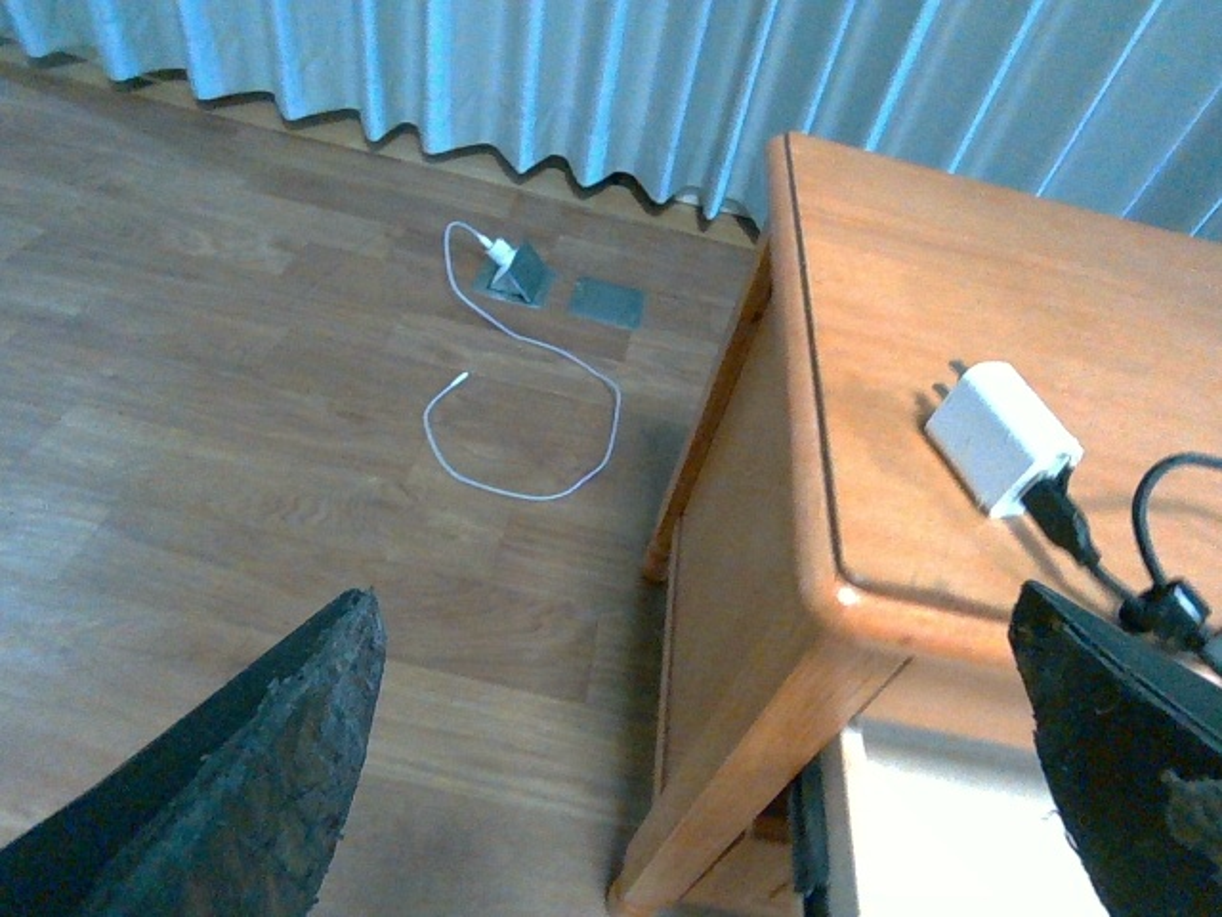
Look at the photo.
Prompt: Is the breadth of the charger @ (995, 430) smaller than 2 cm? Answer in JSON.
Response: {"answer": false}

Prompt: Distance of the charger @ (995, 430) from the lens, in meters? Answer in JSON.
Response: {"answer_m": 0.277}

